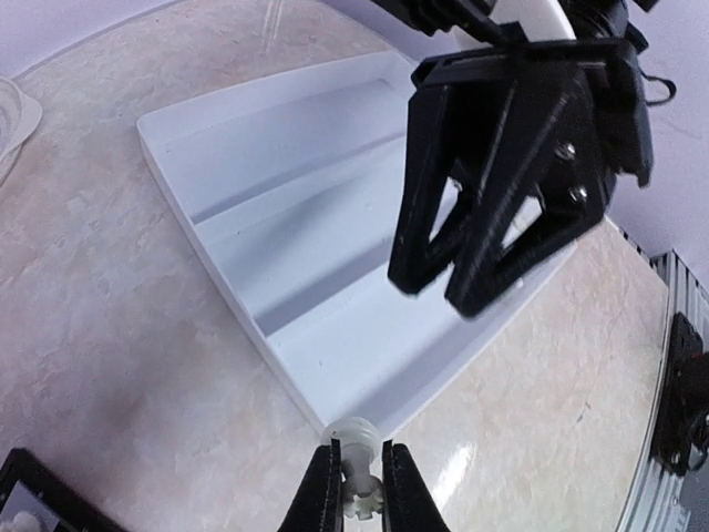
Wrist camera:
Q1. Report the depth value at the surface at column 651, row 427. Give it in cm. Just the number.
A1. 29.1

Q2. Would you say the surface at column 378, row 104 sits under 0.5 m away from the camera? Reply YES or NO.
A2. YES

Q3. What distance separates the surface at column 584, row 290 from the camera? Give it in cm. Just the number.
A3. 33.8

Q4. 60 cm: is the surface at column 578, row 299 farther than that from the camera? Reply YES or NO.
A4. NO

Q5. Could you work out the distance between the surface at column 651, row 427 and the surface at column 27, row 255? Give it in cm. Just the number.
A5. 55.7

